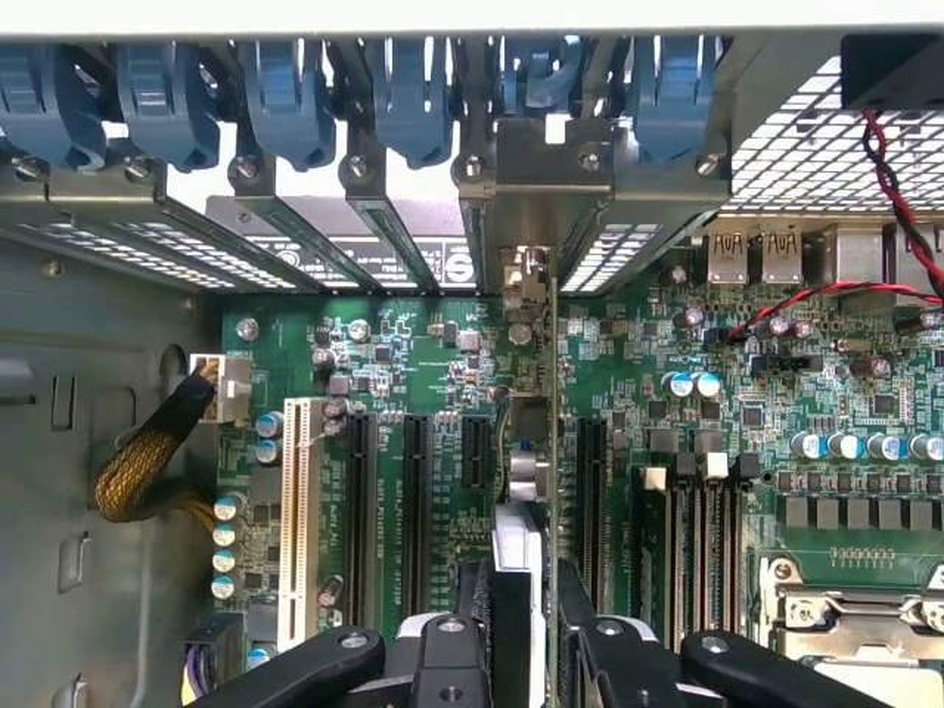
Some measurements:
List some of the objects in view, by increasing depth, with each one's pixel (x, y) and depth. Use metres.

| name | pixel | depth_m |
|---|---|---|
| blue plastic latch | [668, 103] | 0.087 |
| blue plastic latch | [286, 89] | 0.088 |
| blue plastic latch | [413, 118] | 0.089 |
| blue plastic latch | [167, 105] | 0.090 |
| blue plastic latch | [47, 111] | 0.091 |
| blue plastic latch | [539, 77] | 0.092 |
| red and black wire | [873, 139] | 0.094 |
| silver capacitor | [778, 326] | 0.196 |
| silver capacitor | [842, 446] | 0.196 |
| green motherboard | [702, 484] | 0.197 |
| silver capacitor | [882, 447] | 0.197 |
| white PCI slot | [297, 608] | 0.197 |
| silver capacitor | [924, 447] | 0.197 |
| silver capacitor | [809, 446] | 0.198 |
| black PCIe slot | [592, 434] | 0.204 |
| silver capacitor | [223, 587] | 0.204 |
| black PCIe slot | [477, 429] | 0.204 |
| silver capacitor | [230, 505] | 0.207 |
| black PCIe slot | [418, 455] | 0.208 |
| black PCIe slot | [360, 480] | 0.209 |

